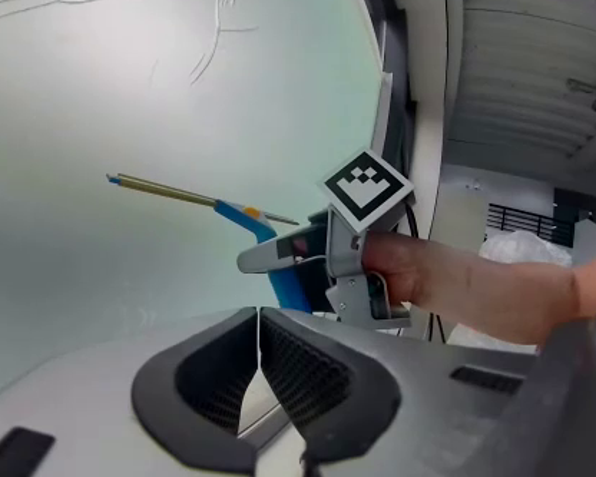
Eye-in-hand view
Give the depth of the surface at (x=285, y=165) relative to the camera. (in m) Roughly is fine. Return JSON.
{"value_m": 0.38}
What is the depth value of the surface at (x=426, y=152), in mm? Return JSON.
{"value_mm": 1657}
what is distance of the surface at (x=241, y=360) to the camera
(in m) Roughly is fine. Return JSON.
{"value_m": 0.10}
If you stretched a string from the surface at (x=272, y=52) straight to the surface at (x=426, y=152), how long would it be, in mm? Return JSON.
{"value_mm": 1834}
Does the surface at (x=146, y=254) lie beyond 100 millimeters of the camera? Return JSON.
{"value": true}
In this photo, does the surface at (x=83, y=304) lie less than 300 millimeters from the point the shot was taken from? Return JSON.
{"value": true}
